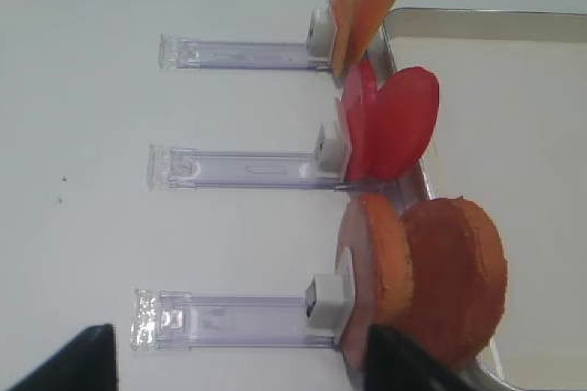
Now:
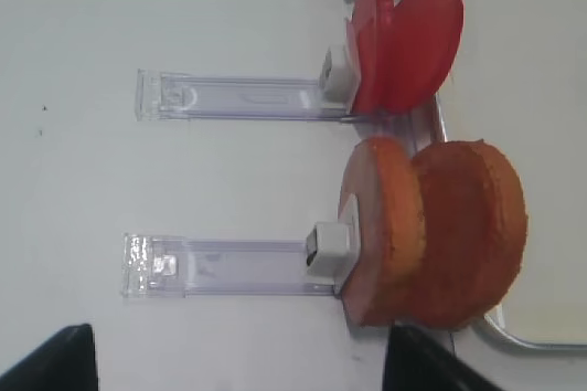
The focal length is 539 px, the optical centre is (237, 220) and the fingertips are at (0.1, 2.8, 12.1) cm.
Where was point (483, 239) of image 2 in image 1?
[467, 282]
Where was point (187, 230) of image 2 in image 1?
[193, 286]
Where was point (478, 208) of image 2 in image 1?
[461, 254]
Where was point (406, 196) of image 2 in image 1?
[394, 241]
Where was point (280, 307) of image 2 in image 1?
[283, 359]
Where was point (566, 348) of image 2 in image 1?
out of view
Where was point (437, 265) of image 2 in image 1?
[428, 312]
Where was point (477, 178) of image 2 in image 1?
[459, 228]
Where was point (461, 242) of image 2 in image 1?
[448, 288]
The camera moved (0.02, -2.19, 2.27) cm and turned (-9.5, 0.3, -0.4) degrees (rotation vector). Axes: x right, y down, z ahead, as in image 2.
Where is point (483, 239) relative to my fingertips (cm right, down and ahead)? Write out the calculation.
Match in image 1: (467, 282)
Lens distortion: small
With the camera's turn undone = (467, 282) rotated by (9.5, -0.3, 0.4) degrees = (462, 194)
Parallax in y = 194 - 239 = -45 px
Pixels from centre = 194 - 220 = -26 px
Depth = (focal length · move down - pixels from centre · move ahead) / parallax = (539 · (-2.19) - (-26) · 2.27) / (-45) = (-1180.41 - (-59.02)) / (-45) = -1121.39 / (-45) = 24.9 cm
Right of the camera = (x - centre x) · depth / focal length = (483 - 237) · 24.9 / 539 = 11.4 cm
Down from the camera = (y - centre y) · depth / focal length = (239 - 220) · 24.9 / 539 = 0.9 cm
Offset = (right, down, depth) - fingertips = (11.4, 0.9, 24.9) - (0.1, 2.8, 12.1) = (11.3, -1.9, 12.8) cm
Is that point where the fingertips would close? no
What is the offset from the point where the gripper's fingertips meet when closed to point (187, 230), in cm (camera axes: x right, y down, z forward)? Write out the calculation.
Match in image 1: (193, 286)
Lens distortion: small
With the camera's turn undone = (193, 286) rotated by (9.5, -0.3, 0.4) degrees = (190, 196)
Parallax in y = 196 - 230 = -34 px
Pixels from centre = 196 - 220 = -24 px
Depth = (focal length · move down - pixels from centre · move ahead) / parallax = (539 · (-2.19) - (-24) · 2.27) / (-34) = (-1180.41 - (-54.48)) / (-34) = -1125.93 / (-34) = 33.1 cm
Right of the camera = (x - centre x) · depth / focal length = (187 - 237) · 33.1 / 539 = -3.1 cm
Down from the camera = (y - centre y) · depth / focal length = (230 - 220) · 33.1 / 539 = 0.6 cm
Offset = (right, down, depth) - fingertips = (-3.1, 0.6, 33.1) - (0.1, 2.8, 12.1) = (-3.2, -2.2, 21.0) cm
Is that point where the fingertips would close? no
